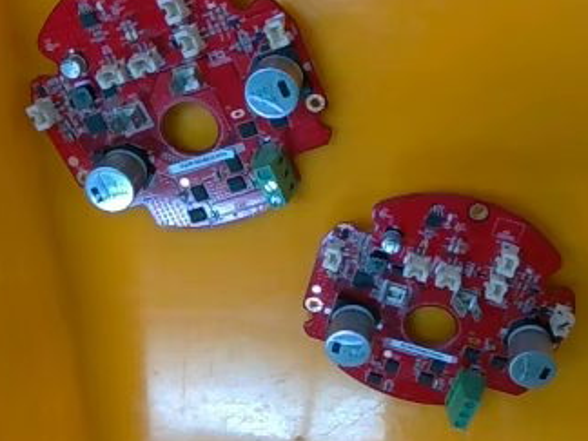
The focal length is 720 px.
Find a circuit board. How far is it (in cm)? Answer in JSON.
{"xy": [120, 55], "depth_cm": 22.1}
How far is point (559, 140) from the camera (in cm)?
23.9
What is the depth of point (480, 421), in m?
0.28
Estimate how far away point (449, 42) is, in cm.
22.9
